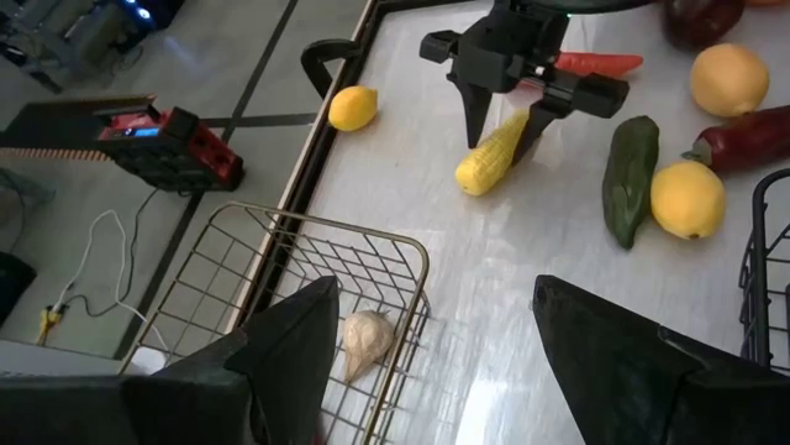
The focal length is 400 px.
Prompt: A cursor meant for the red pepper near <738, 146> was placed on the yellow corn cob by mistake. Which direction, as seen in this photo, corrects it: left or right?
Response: right

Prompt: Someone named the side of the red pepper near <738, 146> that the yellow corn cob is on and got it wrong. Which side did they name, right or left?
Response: right

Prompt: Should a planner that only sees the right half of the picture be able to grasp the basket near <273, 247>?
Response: no

